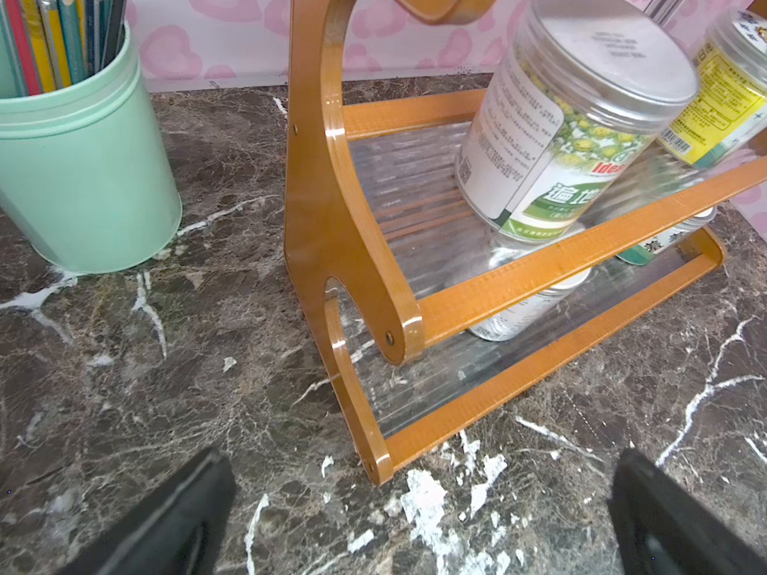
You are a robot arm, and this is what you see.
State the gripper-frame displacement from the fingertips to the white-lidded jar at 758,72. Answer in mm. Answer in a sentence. The fingertips will meet the white-lidded jar at 758,72 after a gripper-frame move of 237 millimeters right, 64 millimeters up and 233 millimeters forward.
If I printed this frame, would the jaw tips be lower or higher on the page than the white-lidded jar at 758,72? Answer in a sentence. In the frame, the jaw tips appear lower than the white-lidded jar at 758,72.
